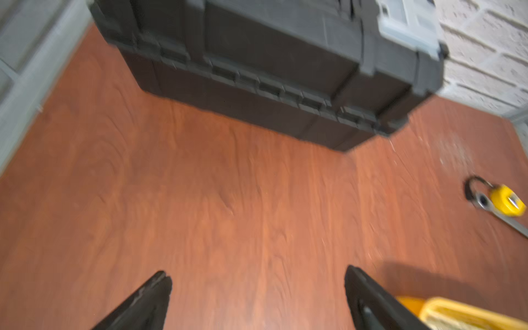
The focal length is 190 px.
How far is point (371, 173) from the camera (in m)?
0.367
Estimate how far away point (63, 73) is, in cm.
28.3
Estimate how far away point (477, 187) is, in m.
0.426
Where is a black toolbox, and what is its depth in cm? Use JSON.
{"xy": [296, 66], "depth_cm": 21.0}
